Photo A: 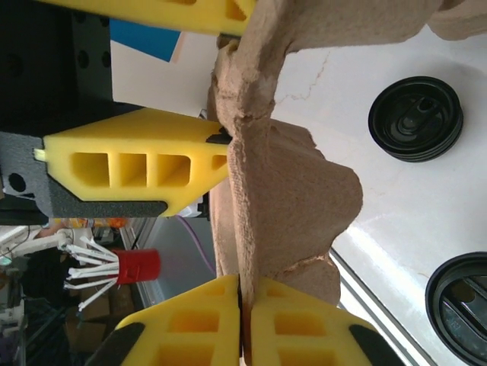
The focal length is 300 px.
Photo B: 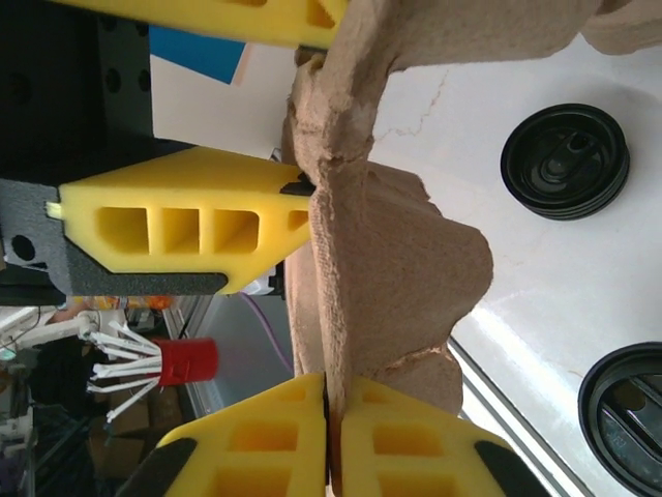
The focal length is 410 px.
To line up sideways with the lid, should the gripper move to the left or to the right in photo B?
right

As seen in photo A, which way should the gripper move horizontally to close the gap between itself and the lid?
right

